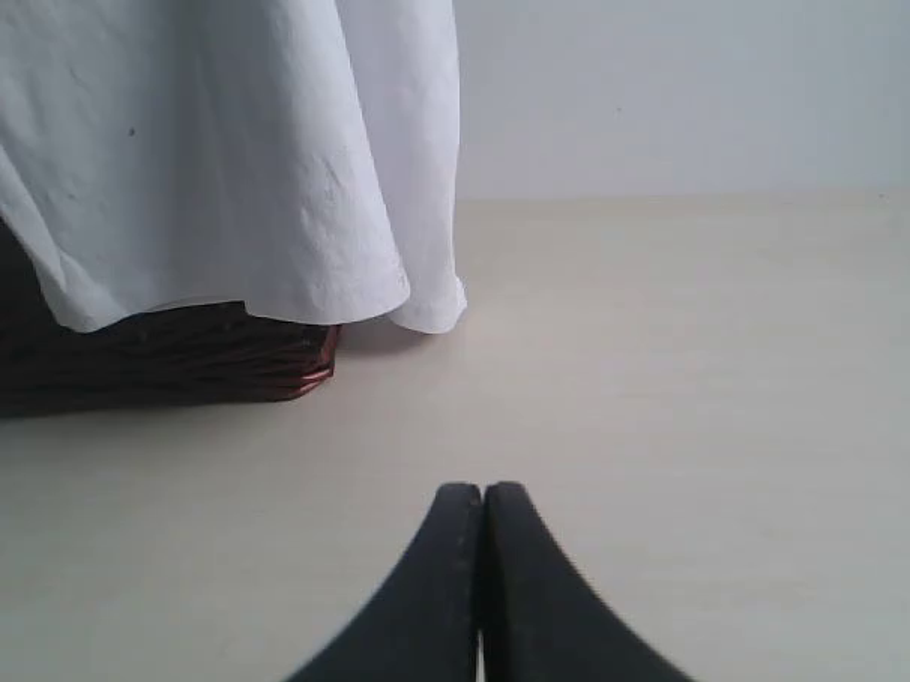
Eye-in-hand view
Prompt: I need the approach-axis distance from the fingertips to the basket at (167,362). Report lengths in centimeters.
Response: 29.4 cm

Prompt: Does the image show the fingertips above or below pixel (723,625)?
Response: above

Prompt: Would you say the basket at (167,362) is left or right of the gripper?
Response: left

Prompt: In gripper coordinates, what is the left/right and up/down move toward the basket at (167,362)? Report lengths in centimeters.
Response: 17.4 cm to the left and 9.3 cm down

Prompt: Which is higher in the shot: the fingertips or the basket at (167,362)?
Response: the basket at (167,362)

